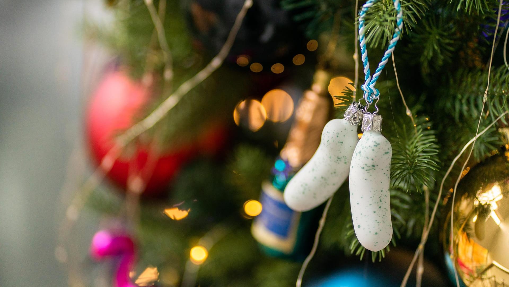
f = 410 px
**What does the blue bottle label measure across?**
3.1 centimeters

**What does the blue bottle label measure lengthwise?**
4.6 centimeters

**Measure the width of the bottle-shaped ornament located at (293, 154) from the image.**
3.7 centimeters

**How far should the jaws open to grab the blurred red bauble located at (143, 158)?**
8.6 centimeters

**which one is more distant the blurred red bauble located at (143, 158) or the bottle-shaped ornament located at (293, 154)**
The blurred red bauble

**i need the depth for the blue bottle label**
25.7 centimeters

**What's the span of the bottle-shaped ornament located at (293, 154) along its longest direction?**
12.0 centimeters

